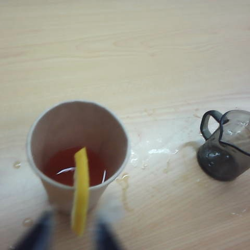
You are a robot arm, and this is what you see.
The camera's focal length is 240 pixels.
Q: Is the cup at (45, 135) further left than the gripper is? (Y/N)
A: Y
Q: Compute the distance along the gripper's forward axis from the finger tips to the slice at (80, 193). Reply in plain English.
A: Measured along the approach axis, the fingertips are short of the slice at (80, 193) by 2.5 centimetres.
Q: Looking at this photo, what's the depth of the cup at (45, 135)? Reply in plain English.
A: Seen from the camera, the cup at (45, 135) lies at a depth of 18.7 centimetres.
